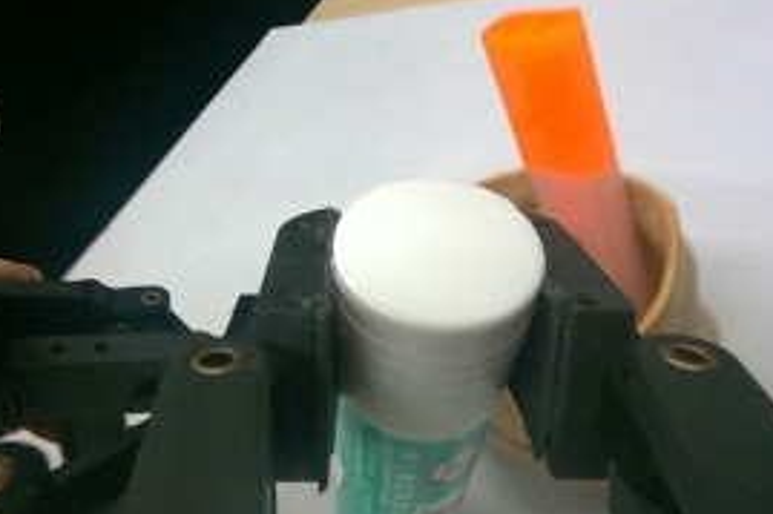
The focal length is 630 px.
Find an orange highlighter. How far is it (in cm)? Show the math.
Location: (538, 50)
Edges: (530, 173), (617, 152)
Span in the image = sqrt((617 - 530)^2 + (173 - 152)^2) = 89 px
Physical span: about 2.1 cm
Depth = focal length * physical span / span in the image = 630 * 2.1 / 89 = 14.9 cm
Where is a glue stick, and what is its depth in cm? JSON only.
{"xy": [438, 245], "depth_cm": 8.2}
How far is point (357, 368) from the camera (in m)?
0.08
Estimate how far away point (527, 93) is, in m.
0.15
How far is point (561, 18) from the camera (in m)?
0.14
